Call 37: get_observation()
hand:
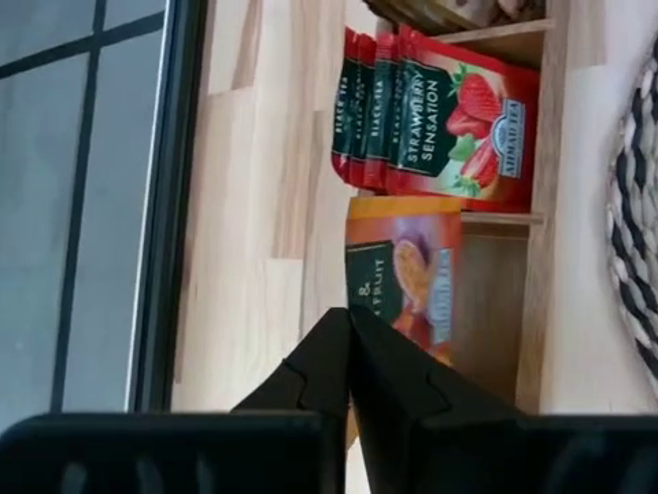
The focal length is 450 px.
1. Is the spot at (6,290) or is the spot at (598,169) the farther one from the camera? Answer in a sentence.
Between the spot at (598,169) and the spot at (6,290), the one that lies farther from the camera is the spot at (6,290).
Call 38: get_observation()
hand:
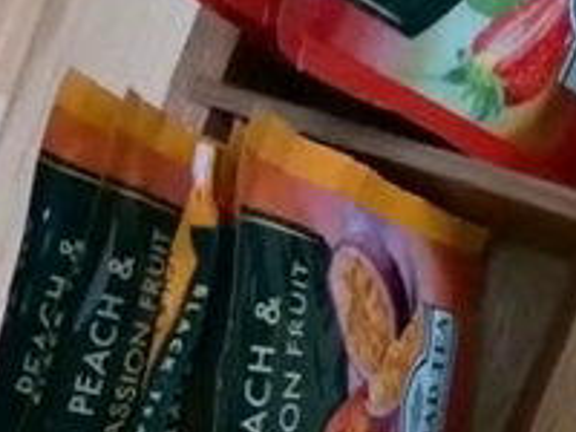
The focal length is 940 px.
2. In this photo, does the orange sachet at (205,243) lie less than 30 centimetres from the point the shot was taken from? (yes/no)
Yes.
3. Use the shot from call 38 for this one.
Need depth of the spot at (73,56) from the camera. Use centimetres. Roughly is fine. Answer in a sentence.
Along the camera's viewing axis, the spot at (73,56) is 21 centimetres out.
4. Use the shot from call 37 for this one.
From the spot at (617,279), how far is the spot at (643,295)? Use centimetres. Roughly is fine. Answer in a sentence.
The estimated distance from the spot at (643,295) to the spot at (617,279) is 1 centimetre.
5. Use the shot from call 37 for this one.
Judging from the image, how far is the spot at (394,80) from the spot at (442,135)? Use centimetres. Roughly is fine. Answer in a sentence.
The vector from the spot at (394,80) to the spot at (442,135) has a length of 3 centimetres.
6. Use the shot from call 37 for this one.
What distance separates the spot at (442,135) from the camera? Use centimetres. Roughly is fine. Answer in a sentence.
The estimated depth of the spot at (442,135) from the camera is 17 centimetres.
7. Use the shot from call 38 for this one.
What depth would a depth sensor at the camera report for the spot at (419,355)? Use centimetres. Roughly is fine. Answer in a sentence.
Looking through the camera, the spot at (419,355) is about 14 centimetres away.
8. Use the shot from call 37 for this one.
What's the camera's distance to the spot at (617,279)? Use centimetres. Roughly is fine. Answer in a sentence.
Seen from the camera, the spot at (617,279) lies at a depth of 19 centimetres.
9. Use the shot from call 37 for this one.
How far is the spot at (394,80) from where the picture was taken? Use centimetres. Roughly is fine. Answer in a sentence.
In camera coordinates, the spot at (394,80) has a depth of 18 centimetres.
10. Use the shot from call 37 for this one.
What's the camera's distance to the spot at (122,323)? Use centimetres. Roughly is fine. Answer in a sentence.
Seen from the camera, the spot at (122,323) lies at a depth of 140 centimetres.
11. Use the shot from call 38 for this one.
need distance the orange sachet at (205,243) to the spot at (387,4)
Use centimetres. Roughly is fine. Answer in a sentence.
A string stretched from the orange sachet at (205,243) to the spot at (387,4) would measure 4 centimetres.
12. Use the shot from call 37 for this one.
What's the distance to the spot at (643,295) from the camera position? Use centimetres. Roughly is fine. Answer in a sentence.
The camera is separated from the spot at (643,295) by 19 centimetres.
